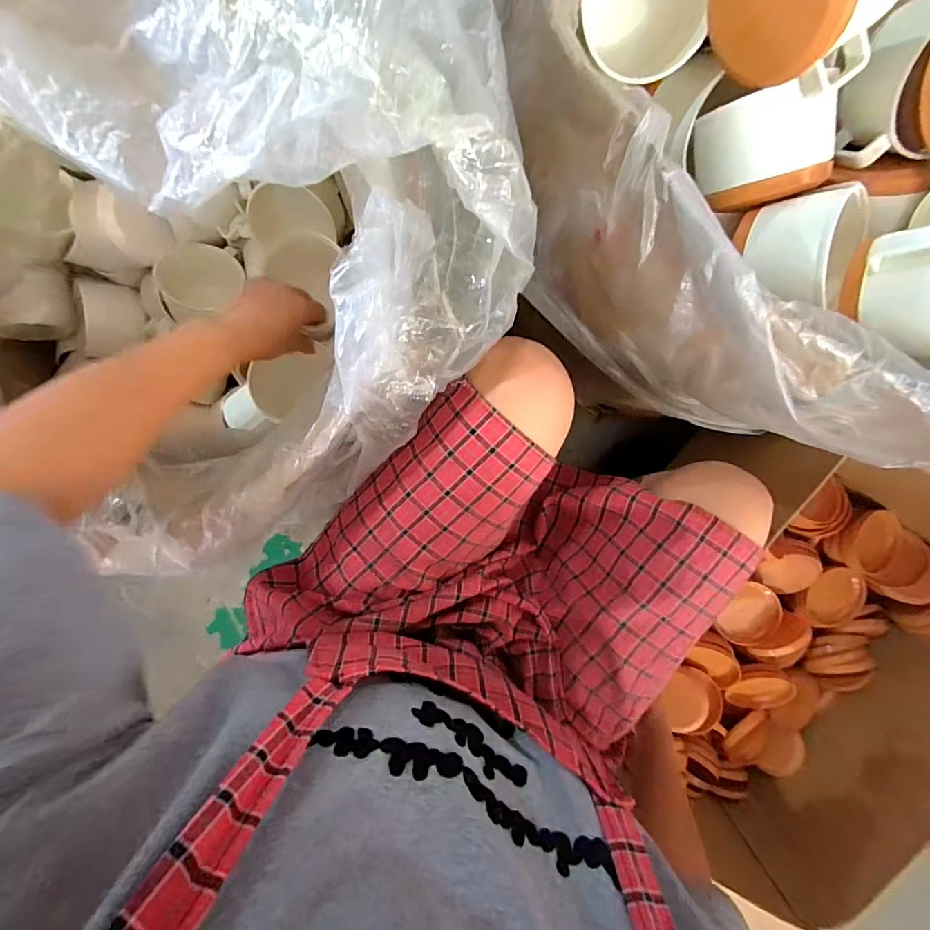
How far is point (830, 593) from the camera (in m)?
0.78
